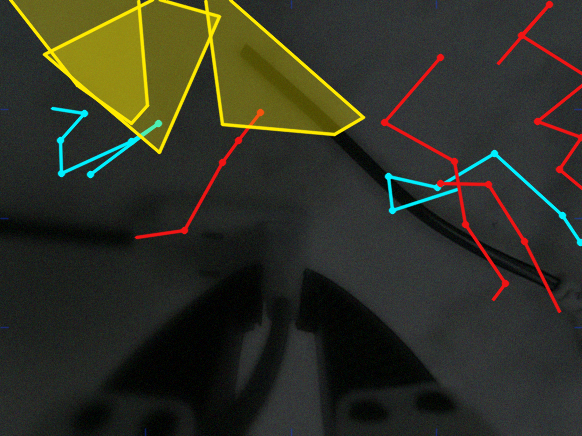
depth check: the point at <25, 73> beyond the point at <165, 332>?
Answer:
Yes.
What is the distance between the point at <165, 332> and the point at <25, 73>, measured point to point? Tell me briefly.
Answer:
Roughly 91 millimetres in a straight line.
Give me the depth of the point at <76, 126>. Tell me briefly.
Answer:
I'd say 129 millimetres.
